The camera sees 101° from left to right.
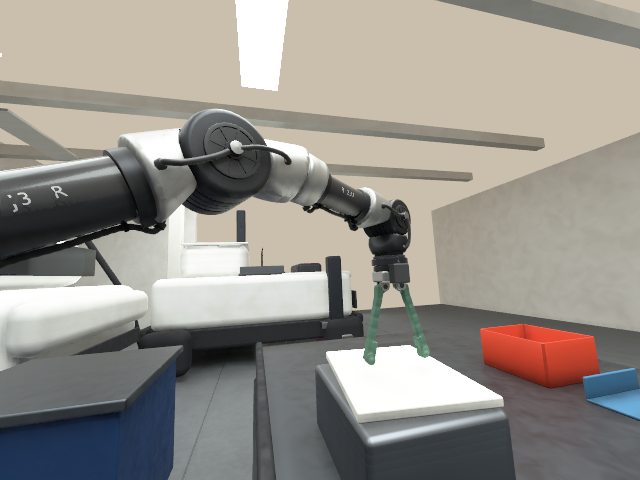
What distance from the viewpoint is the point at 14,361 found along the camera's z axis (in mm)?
1552

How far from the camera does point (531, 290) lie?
6.757 m

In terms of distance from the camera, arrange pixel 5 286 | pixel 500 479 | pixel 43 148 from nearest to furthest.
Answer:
pixel 500 479
pixel 5 286
pixel 43 148

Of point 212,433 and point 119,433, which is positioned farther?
point 212,433

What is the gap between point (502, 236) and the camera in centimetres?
753.5

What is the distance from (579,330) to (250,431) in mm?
6310

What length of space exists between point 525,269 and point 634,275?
2.044m

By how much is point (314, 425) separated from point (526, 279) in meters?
8.275

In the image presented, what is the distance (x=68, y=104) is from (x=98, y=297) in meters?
3.650

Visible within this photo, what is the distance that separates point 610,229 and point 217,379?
7.539 m

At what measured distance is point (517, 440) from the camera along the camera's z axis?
51.5cm

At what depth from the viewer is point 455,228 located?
929.6cm

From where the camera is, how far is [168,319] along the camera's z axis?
350.3cm

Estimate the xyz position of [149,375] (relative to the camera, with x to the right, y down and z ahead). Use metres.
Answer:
(-0.722, 0.574, 1.128)

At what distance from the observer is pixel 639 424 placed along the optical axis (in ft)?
1.802

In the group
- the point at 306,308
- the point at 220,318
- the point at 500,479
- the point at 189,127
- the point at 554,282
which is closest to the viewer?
the point at 189,127

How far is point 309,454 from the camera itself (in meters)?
0.499

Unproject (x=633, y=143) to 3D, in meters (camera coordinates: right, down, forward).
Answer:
(5.791, -1.782, 4.917)

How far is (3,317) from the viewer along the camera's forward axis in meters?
1.517

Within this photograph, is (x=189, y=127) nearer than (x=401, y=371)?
Yes

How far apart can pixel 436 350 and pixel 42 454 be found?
142.3 centimetres

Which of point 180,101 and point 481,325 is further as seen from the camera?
point 481,325

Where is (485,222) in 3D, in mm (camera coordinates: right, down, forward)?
(5027, -532, 8085)
